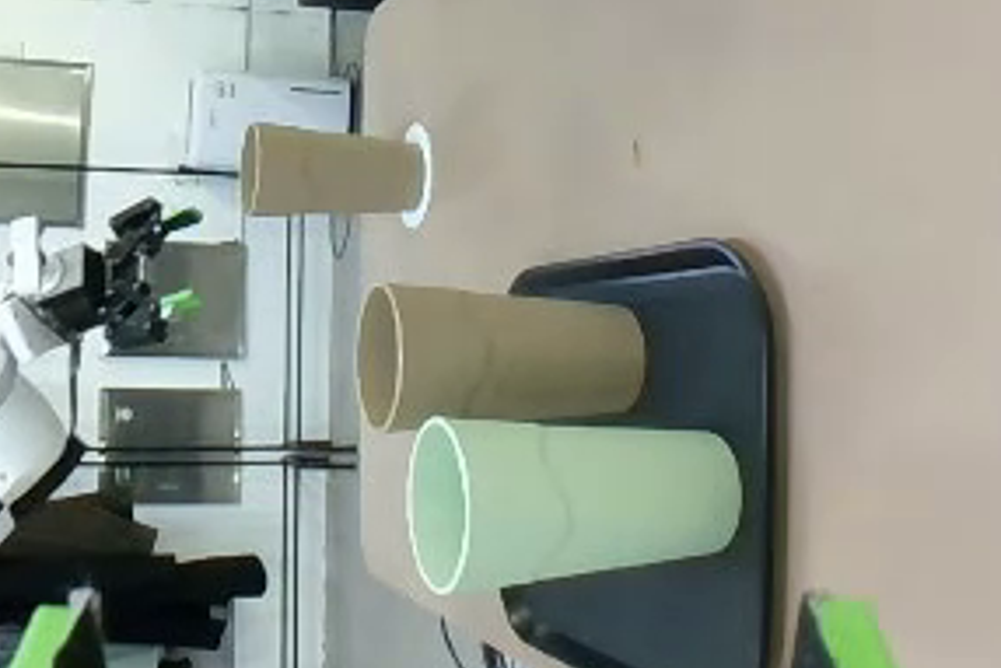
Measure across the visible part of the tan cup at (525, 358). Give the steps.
True size ≈ 17.0 cm
Opposite edges: (358, 358), (642, 358)
Apparent size = 642 − 358 = 284 px
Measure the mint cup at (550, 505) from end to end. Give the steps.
True size ≈ 17.3 cm
Opposite edges: (411, 505), (740, 505)
Apparent size = 740 − 411 = 329 px
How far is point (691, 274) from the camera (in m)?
0.686
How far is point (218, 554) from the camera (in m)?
4.531
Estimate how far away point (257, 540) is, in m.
4.582
